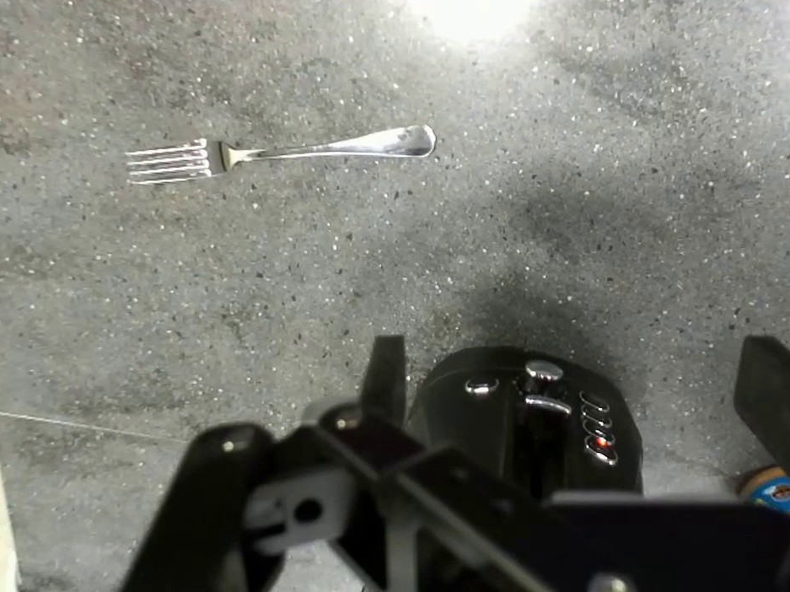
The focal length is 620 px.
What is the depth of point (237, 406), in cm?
47.1
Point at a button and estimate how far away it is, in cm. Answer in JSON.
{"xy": [588, 396], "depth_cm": 39.6}
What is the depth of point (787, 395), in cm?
13.7
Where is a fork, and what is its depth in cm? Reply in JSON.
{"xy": [202, 158], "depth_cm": 40.7}
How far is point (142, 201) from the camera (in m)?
0.422
